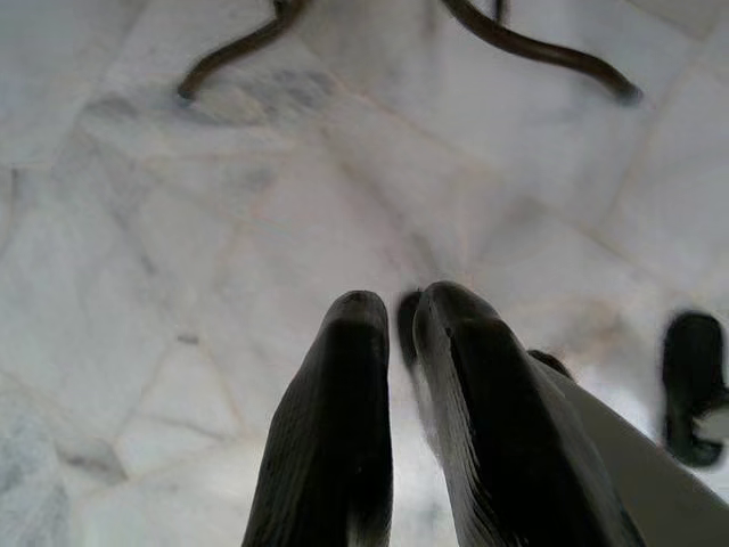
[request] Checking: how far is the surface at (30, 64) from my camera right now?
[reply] 801 mm
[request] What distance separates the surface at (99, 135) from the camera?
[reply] 732 mm
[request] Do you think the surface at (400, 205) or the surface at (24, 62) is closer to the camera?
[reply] the surface at (400, 205)
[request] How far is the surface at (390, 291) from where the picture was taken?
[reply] 657 mm
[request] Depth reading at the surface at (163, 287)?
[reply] 692 mm
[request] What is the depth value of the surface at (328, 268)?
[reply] 666 mm
